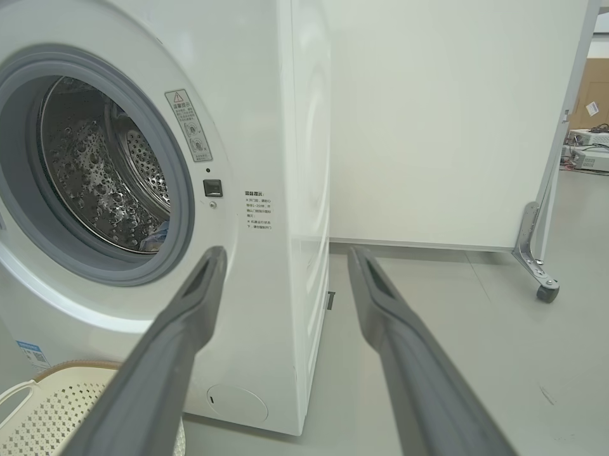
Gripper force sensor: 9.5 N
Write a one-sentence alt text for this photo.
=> A gripper's two dark fingers point toward an open white front-loading washing machine, with a basket below it and a white board on wheels behind.
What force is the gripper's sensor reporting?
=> 9.5 N
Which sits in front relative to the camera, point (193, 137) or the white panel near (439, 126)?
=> Point (193, 137).
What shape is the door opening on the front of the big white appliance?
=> Round
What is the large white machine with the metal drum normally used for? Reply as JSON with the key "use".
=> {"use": "washing clothes"}
